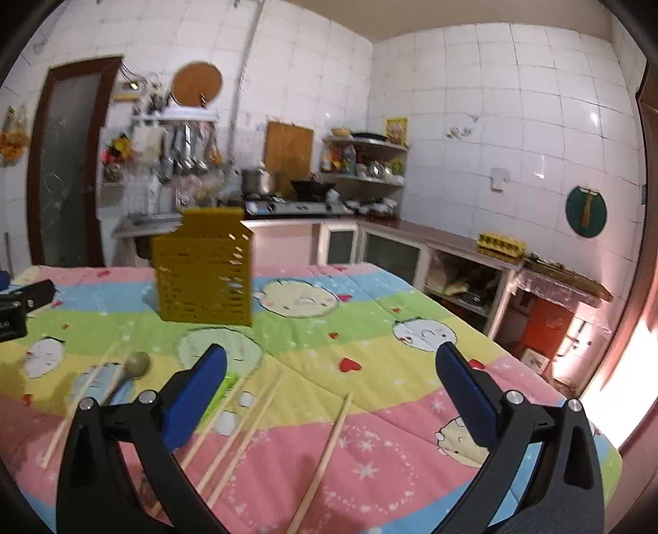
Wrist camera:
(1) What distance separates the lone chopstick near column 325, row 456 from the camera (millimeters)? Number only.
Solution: 171
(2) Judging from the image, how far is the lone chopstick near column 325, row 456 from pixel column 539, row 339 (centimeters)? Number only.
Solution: 152.9
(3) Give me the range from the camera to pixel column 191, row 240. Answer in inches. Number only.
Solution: 12.1
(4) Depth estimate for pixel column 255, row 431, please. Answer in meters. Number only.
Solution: 0.188
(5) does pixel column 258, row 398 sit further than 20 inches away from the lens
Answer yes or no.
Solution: no
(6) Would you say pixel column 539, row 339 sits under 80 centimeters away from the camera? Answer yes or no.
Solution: no
